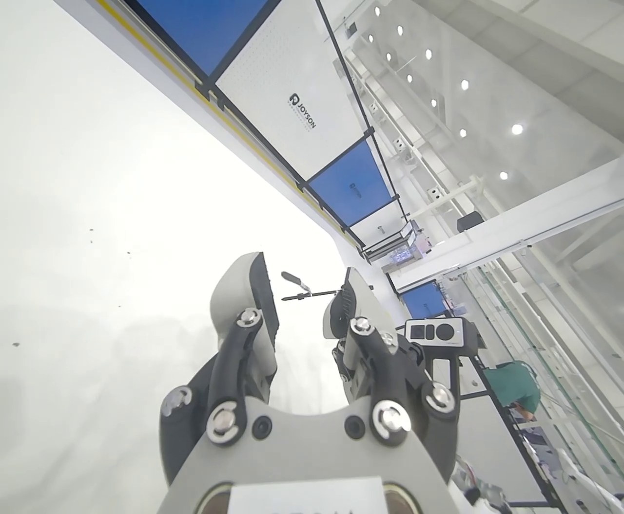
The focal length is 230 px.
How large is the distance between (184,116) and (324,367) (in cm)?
47.3

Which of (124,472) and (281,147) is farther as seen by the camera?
(281,147)

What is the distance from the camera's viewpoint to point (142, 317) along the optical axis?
0.589 feet

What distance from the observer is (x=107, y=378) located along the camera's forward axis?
14.5 cm

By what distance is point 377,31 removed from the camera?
4.696 m

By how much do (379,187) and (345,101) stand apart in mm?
1331

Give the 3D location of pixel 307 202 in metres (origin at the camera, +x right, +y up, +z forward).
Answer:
(0.007, 0.824, 2.687)

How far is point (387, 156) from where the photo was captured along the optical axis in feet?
16.847

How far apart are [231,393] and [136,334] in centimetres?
15.1

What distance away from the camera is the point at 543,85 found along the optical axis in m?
2.690

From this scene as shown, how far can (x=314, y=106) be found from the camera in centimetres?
190.5

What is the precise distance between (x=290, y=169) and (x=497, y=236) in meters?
3.646

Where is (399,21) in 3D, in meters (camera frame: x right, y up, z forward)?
(1.797, 4.845, 4.136)

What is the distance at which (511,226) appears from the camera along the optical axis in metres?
3.516

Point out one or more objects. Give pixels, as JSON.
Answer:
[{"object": "tie", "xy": [313, 293]}]

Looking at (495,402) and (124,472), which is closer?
(124,472)

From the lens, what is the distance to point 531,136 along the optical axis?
3.184 m

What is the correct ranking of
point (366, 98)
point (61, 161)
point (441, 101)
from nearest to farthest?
point (61, 161), point (441, 101), point (366, 98)
